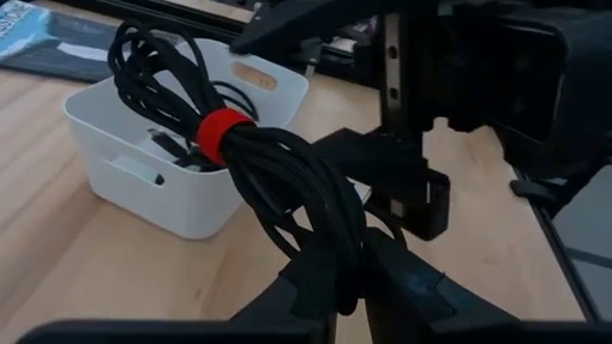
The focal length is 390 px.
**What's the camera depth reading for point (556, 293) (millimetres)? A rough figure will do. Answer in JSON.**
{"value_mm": 374}

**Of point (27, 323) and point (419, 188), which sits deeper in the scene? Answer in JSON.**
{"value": "point (27, 323)"}

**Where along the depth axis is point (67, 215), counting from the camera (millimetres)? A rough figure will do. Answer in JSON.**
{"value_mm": 315}

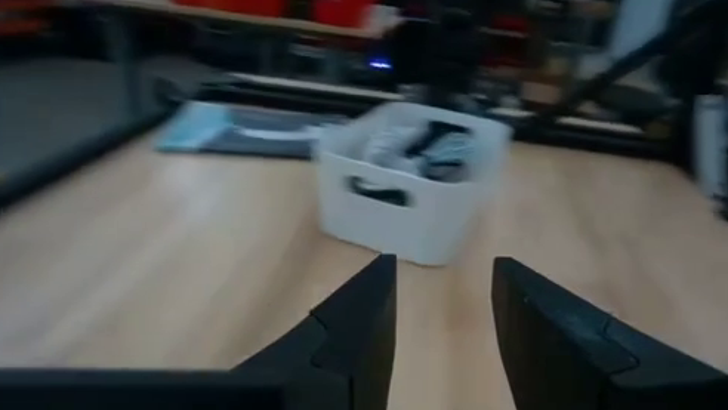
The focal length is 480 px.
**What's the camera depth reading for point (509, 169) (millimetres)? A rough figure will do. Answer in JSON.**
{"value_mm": 618}

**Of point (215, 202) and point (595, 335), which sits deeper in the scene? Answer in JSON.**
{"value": "point (215, 202)"}

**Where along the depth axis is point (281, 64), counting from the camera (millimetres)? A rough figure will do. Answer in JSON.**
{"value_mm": 3385}

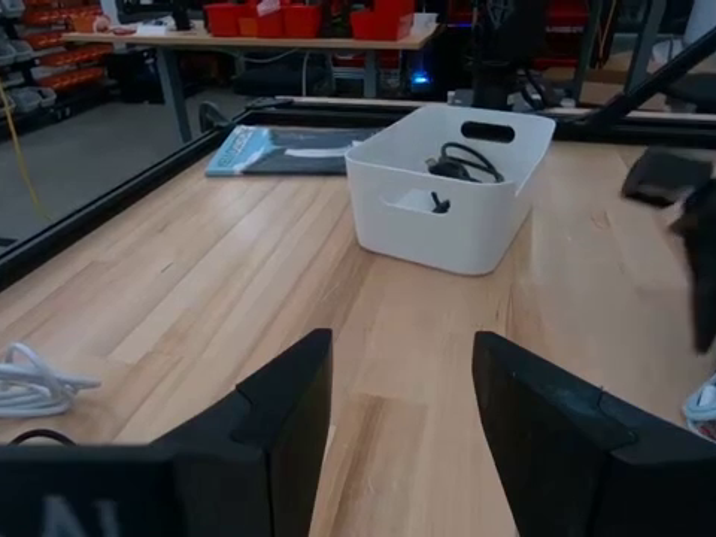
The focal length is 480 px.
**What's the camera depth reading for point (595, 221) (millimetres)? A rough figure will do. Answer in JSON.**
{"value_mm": 463}

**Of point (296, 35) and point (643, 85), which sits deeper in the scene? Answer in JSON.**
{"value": "point (296, 35)"}

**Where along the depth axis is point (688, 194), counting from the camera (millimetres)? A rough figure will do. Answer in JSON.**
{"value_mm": 264}

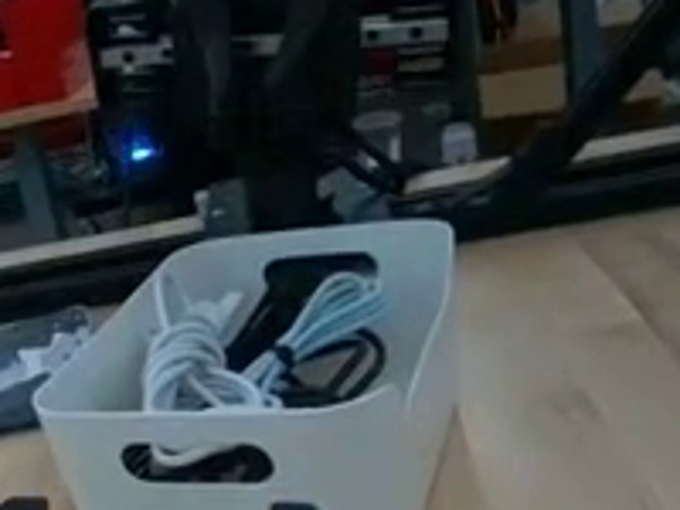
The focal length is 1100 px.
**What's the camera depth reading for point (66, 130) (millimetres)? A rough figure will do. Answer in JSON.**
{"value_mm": 2605}

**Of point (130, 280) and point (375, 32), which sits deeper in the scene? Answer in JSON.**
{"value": "point (130, 280)"}

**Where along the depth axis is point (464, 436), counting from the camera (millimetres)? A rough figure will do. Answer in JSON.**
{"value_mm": 514}

